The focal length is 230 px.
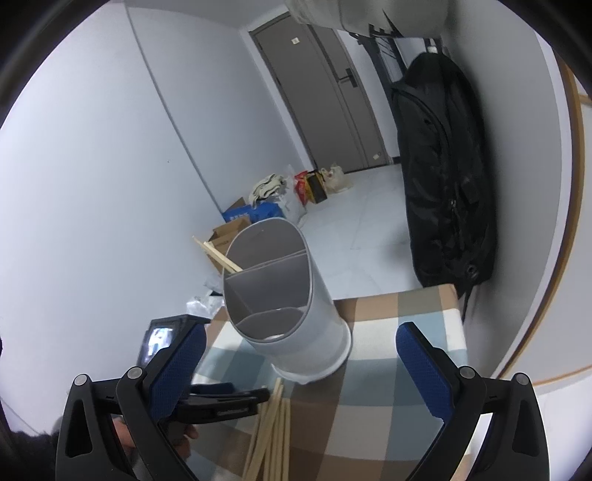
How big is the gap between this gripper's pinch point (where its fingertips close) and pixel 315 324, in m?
0.092

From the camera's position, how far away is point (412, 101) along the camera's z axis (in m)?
0.231

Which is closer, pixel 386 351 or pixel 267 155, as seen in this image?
pixel 386 351

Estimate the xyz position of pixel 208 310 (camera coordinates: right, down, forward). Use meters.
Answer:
(-0.480, 0.269, 1.073)

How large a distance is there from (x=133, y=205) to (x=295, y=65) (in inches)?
81.72

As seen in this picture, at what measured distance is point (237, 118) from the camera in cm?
156.5

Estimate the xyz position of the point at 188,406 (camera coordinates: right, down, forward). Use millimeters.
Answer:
(-96, 124, 142)

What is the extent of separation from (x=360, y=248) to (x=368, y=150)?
148.5 centimetres

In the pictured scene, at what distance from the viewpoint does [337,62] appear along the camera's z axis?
1.597 meters

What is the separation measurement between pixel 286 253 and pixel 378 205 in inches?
54.97

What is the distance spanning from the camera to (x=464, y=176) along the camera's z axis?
0.241 metres

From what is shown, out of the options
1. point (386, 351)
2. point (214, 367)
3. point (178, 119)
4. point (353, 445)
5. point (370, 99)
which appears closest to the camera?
point (353, 445)

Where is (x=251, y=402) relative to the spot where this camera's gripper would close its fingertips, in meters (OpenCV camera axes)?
(-0.053, 0.108, 0.061)

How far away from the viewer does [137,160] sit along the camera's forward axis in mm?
878

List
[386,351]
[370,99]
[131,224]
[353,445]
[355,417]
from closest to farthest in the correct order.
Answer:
[353,445], [355,417], [386,351], [131,224], [370,99]

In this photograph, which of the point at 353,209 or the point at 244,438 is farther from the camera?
the point at 353,209

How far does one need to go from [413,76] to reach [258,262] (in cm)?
36.1

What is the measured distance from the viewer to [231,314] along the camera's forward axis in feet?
0.799

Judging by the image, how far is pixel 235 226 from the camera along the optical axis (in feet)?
4.170

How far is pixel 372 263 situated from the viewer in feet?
3.464

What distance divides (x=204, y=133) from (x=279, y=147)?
37.24 inches

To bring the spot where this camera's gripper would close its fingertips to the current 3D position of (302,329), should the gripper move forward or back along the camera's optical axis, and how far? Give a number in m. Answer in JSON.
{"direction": "forward", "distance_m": 0.078}

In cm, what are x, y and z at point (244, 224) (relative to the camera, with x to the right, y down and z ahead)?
(-32.0, -17.9, 120.0)

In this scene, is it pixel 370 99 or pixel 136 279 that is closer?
pixel 136 279

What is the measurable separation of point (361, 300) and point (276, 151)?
2035 mm

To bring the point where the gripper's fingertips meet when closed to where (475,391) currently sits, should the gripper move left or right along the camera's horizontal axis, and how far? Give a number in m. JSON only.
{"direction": "right", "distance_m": 0.057}

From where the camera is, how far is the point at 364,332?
0.958 feet
